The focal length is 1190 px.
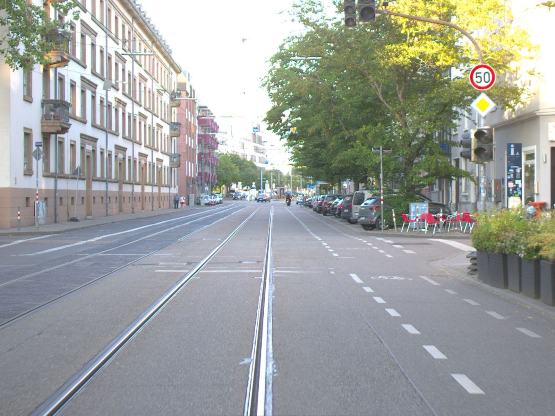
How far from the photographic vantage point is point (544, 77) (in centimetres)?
4859

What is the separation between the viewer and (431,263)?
2366 cm

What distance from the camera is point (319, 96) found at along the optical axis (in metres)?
69.3

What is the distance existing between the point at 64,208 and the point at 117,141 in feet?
62.3

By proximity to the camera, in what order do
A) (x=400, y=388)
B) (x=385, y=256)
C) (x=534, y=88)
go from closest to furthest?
1. (x=400, y=388)
2. (x=385, y=256)
3. (x=534, y=88)

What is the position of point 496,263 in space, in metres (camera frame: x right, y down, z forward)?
(4.04, 1.03, 21.89)

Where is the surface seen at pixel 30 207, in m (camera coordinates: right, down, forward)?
(-10.26, -0.02, 49.49)

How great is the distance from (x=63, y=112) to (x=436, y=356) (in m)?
46.5

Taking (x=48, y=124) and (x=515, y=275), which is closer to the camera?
(x=515, y=275)

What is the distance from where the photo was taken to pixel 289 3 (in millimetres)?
50921

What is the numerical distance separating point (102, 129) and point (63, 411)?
2433 inches

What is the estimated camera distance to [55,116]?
54904 mm

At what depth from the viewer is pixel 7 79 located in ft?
160

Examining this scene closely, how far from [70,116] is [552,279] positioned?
1589 inches

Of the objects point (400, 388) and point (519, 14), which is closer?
point (400, 388)

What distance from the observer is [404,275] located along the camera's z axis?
20.7m

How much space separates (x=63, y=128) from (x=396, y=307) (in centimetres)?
4446

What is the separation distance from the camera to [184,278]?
62.3 feet

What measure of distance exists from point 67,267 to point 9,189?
28.0 meters

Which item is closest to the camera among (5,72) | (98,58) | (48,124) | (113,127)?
(5,72)

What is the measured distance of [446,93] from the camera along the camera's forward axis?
4687 centimetres

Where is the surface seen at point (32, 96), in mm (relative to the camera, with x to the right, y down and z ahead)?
(-10296, -4652, 49984)
